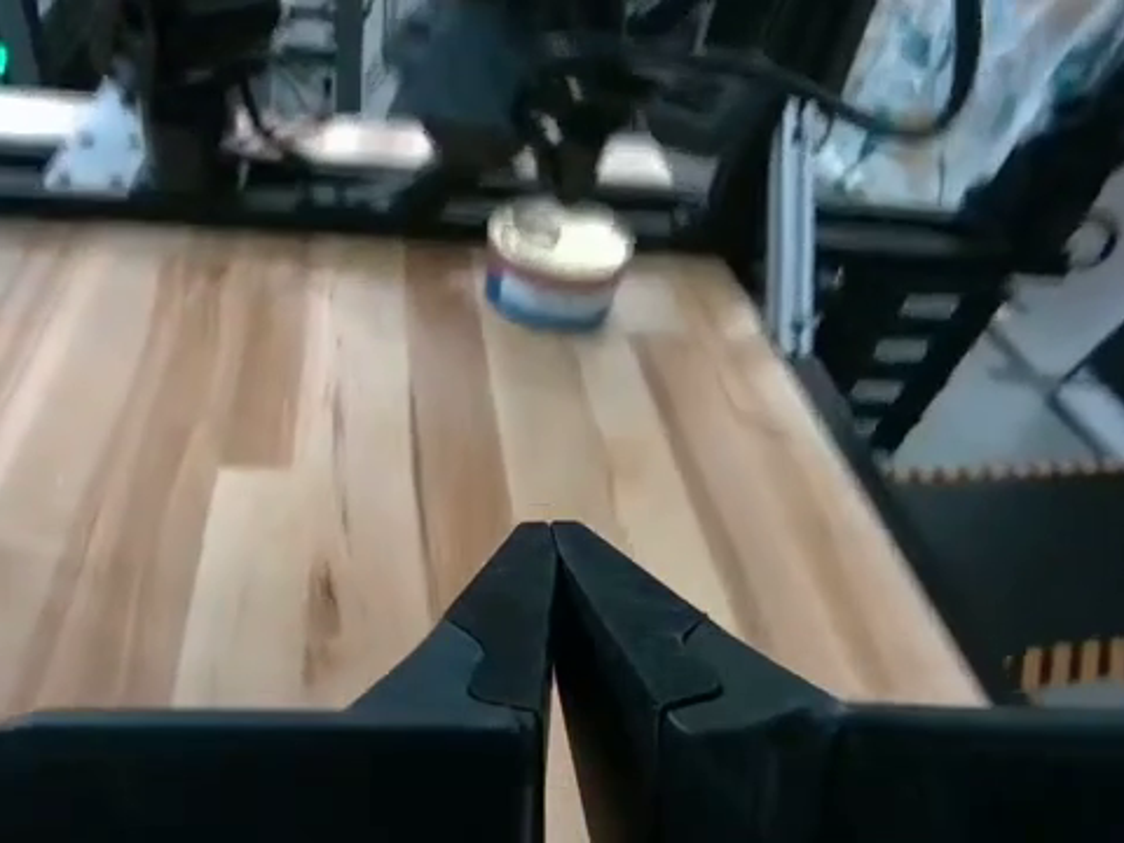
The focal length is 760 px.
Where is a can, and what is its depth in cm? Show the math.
Pixel: (558, 244)
Endpoints: (488, 254), (620, 275)
Apparent span = √((620 - 488)² + (275 - 254)²) = 134 px
Actual span ≈ 7.8 cm
Distance = focal length · actual span / apparent span = 760 · 7.8 / 134 = 44.2 cm
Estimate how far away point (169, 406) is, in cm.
37.2
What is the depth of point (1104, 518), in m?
1.619
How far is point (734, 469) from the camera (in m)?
0.389
